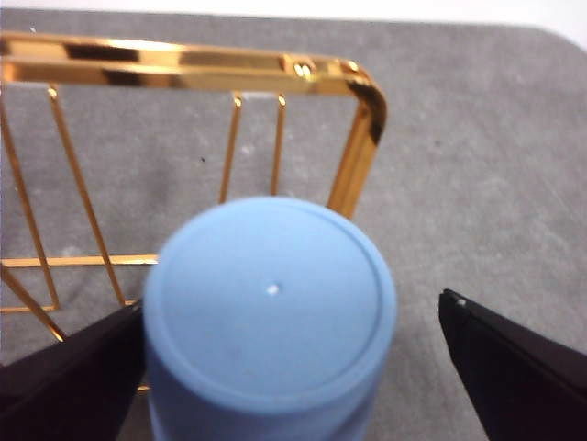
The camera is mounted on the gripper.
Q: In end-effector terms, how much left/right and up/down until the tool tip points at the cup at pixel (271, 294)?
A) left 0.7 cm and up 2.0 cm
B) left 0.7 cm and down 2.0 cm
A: A)
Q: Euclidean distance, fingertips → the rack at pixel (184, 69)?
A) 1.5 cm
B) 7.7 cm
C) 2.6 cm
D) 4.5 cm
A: B)
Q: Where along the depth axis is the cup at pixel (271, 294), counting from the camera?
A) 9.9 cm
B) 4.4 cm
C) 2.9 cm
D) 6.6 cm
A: A)
